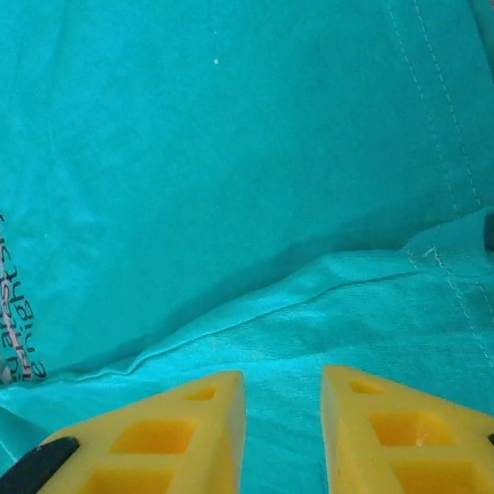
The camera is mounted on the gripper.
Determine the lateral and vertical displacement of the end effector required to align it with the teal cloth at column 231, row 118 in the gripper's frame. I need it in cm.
1.7cm to the left, 3.8cm up

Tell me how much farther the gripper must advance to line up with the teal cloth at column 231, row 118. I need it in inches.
3.3in

